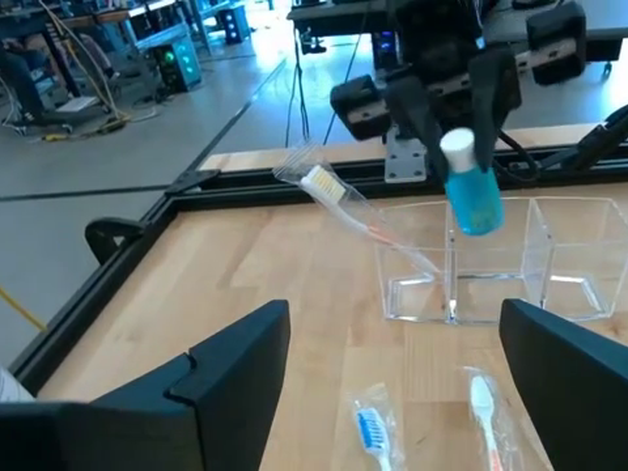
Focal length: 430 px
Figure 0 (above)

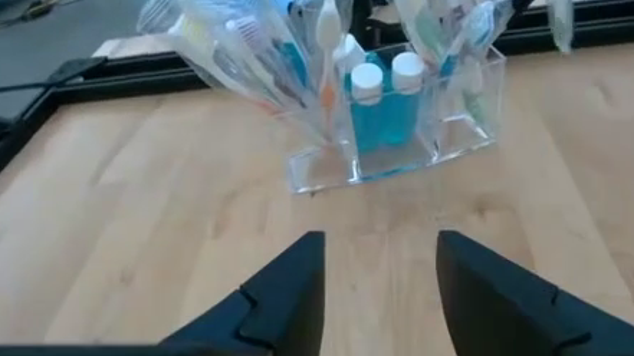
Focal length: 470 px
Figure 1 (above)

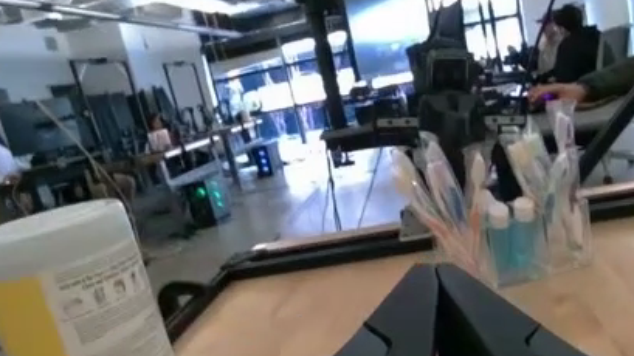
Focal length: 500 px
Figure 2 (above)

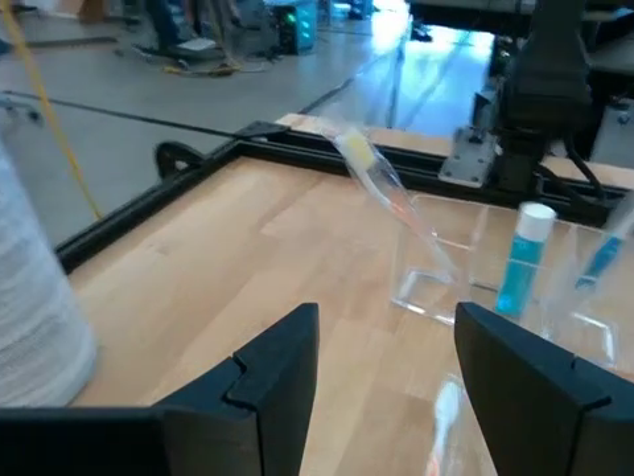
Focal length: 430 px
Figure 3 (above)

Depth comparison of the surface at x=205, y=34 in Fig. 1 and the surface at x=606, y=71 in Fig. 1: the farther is the surface at x=606, y=71 in Fig. 1.
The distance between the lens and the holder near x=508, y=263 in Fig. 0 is 37.9cm.
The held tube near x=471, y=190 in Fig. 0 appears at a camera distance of 27.7cm.
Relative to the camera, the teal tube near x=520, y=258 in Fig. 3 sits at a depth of 31.0cm.
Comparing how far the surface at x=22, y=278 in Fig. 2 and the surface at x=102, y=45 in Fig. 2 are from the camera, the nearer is the surface at x=22, y=278 in Fig. 2.
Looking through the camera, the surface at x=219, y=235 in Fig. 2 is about 456.8cm away.
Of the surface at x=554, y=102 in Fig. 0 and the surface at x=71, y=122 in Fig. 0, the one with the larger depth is the surface at x=71, y=122 in Fig. 0.
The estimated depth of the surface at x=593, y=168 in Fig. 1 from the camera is 34.3cm.
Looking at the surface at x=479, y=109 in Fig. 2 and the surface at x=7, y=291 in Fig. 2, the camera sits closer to the surface at x=7, y=291 in Fig. 2.
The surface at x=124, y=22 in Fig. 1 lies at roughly 322.8cm from the camera.
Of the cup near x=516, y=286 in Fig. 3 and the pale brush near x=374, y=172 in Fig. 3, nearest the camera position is the pale brush.
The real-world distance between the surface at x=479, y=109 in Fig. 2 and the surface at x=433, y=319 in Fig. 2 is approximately 51.4cm.
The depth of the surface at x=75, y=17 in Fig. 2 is 561.2cm.
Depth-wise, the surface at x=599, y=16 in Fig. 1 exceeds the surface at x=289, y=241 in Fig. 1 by 14.3cm.
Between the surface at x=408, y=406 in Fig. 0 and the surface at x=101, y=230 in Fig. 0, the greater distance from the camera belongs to the surface at x=101, y=230 in Fig. 0.
